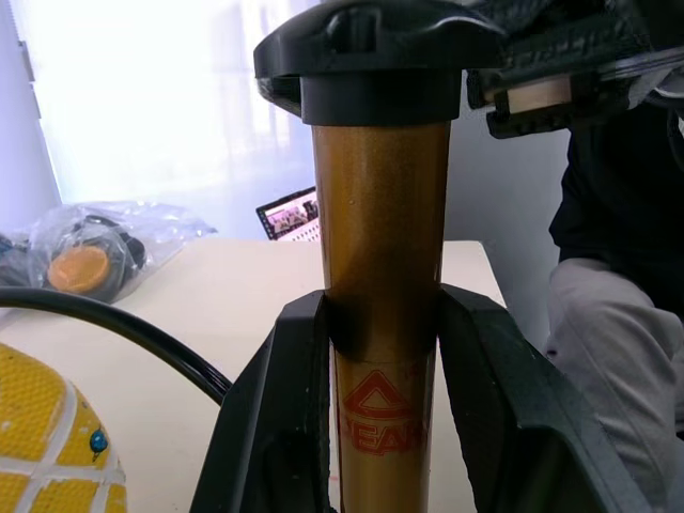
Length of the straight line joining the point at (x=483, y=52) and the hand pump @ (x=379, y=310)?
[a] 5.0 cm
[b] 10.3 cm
a

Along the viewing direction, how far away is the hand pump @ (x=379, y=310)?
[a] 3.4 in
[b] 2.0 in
a

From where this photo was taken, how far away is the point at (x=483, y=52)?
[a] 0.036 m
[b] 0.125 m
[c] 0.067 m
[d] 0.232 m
c

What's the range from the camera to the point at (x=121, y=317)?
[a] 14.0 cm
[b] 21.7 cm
a

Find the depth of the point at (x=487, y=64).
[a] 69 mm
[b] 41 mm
a

